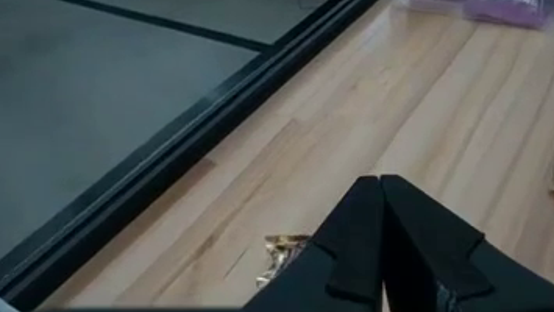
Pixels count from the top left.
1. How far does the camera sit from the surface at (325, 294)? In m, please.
Around 0.06 m.
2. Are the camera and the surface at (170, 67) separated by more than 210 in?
No.
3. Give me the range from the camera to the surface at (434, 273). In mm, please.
Around 66 mm.
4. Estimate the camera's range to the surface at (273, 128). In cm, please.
Around 44 cm.
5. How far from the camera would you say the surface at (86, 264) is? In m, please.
Around 0.37 m.
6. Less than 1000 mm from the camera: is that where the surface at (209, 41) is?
No.
